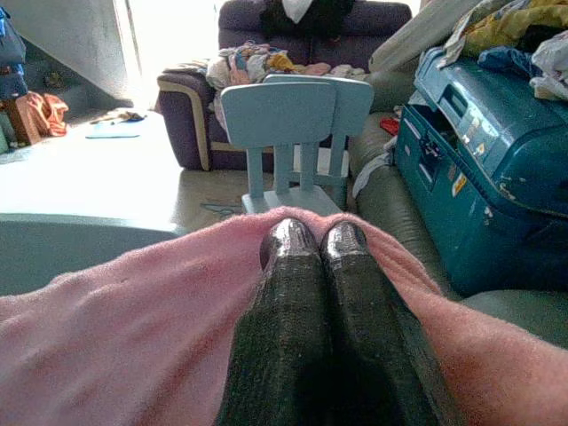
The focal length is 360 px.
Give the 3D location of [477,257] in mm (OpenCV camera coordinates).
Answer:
(302, 81, 567)

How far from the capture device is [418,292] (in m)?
0.099

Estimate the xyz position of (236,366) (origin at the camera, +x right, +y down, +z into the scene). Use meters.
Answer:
(-0.008, 0.025, 0.057)

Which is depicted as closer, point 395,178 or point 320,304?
point 320,304

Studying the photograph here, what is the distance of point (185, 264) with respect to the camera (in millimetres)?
111

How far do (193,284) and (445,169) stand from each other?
0.694 m

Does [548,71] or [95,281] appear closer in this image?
[95,281]

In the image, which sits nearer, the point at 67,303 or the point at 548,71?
the point at 67,303

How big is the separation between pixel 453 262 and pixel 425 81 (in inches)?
19.74

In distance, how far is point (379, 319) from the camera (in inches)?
2.39

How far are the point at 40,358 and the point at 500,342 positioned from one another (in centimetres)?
11.5

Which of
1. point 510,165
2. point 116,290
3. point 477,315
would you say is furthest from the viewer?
point 510,165

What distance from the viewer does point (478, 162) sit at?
58.2 centimetres

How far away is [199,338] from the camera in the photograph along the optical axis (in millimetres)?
94

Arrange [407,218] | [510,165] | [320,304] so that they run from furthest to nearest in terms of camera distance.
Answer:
[407,218] → [510,165] → [320,304]

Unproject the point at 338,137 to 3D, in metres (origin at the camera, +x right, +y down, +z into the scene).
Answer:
(0.187, -0.245, 1.278)

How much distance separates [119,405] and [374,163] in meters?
1.136

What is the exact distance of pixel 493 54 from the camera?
28.42 inches

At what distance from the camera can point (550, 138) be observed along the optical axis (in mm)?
494

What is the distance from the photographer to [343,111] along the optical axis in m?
1.214

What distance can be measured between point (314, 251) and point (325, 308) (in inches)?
0.74

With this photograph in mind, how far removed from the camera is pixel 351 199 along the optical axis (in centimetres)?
135.0

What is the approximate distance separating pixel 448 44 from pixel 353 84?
1.205 ft
